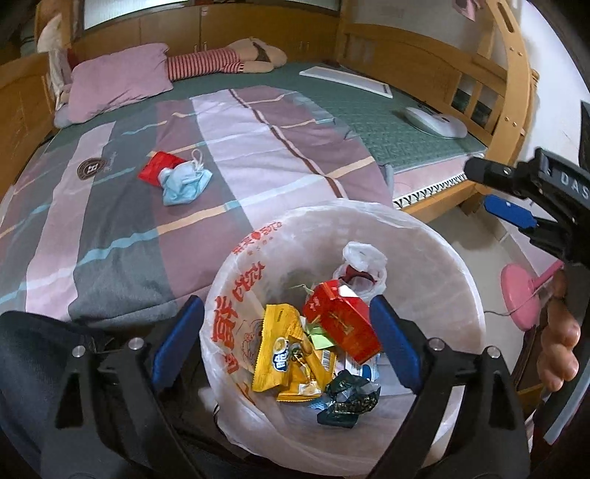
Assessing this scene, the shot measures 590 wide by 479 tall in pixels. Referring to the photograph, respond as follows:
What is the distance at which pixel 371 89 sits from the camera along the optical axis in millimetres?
929

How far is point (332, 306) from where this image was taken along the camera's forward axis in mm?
237

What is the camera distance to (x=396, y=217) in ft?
0.80

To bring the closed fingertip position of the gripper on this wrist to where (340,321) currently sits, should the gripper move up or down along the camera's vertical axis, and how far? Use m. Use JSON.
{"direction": "down", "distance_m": 0.060}

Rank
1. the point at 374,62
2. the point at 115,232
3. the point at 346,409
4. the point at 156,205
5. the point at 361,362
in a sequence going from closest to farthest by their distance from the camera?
the point at 346,409 < the point at 361,362 < the point at 115,232 < the point at 156,205 < the point at 374,62

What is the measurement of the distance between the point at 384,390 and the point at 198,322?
11.49 inches

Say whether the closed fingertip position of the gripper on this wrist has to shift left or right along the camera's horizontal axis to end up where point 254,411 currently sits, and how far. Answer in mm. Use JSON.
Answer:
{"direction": "left", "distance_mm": 23}

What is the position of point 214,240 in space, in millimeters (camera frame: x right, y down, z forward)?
(-91, 5, 277)

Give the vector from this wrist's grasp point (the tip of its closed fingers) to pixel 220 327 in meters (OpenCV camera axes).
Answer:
(-0.058, 0.046, 0.054)

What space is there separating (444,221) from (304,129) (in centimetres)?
86.5

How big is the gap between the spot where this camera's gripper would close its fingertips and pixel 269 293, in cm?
15.9

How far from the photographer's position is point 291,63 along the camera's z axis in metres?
1.24

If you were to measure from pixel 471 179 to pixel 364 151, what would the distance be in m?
0.34

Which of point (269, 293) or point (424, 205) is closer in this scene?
point (269, 293)

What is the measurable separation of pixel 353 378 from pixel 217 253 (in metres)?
0.22

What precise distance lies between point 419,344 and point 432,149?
70.5 centimetres

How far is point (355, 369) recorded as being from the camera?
0.24m

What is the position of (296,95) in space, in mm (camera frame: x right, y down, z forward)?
(33, -448, 620)

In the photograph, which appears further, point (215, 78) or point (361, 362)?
point (215, 78)

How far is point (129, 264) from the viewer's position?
0.24m

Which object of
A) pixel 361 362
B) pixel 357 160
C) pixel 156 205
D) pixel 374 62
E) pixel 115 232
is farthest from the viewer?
pixel 374 62

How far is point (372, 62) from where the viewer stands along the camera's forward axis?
1162 millimetres

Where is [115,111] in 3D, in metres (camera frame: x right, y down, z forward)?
(-0.670, -0.496, 0.600)

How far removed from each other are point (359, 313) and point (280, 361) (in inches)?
3.76

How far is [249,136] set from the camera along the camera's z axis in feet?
1.47

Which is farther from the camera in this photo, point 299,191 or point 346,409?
point 299,191

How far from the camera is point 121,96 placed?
0.59 meters
